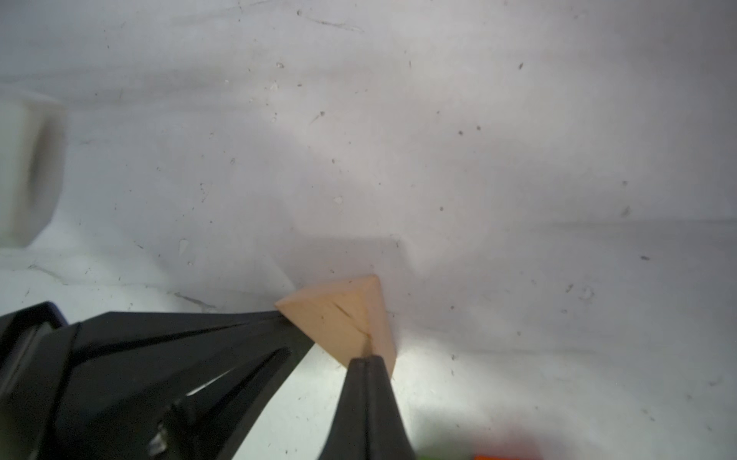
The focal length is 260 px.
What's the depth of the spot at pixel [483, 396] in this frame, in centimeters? ~11.4 cm
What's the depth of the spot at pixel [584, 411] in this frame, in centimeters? ~10.5 cm
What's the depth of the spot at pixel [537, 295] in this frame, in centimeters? ~10.8 cm
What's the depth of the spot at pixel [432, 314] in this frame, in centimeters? ~12.0 cm
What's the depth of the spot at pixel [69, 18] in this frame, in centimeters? ~18.6 cm
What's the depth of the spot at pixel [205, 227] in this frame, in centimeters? ~15.5 cm
